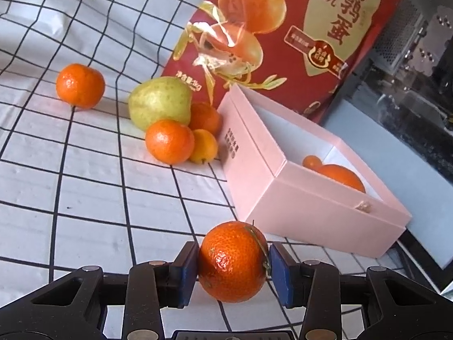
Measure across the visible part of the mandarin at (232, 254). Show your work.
Actual size ≈ 4.1 cm
Edge pixels: (232, 303), (233, 221)
Apparent size = √((233 − 232)² + (303 − 221)²) = 82 px
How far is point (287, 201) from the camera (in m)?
0.239
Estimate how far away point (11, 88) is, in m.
0.227
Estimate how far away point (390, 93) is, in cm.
45.5
